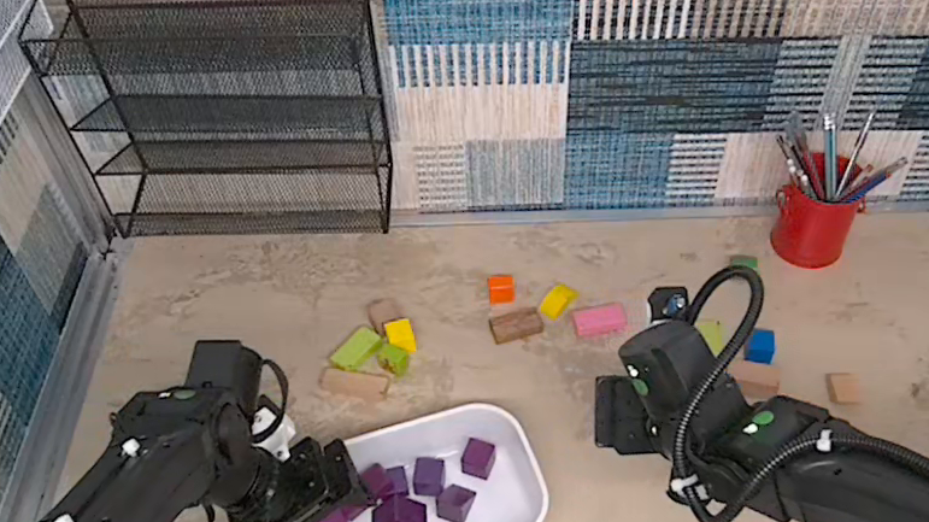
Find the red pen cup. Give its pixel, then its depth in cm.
(806, 232), 115.9 cm
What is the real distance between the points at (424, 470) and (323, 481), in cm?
17.8
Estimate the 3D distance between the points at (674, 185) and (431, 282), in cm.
36.0
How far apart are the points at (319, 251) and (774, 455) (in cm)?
74.6
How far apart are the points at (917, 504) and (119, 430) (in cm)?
51.8
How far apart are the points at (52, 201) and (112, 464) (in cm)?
71.0
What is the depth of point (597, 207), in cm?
127.1
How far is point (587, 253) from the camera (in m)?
1.193
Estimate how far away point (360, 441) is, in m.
0.949
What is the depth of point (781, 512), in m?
0.630
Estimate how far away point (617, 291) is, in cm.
115.2
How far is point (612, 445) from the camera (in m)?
0.837
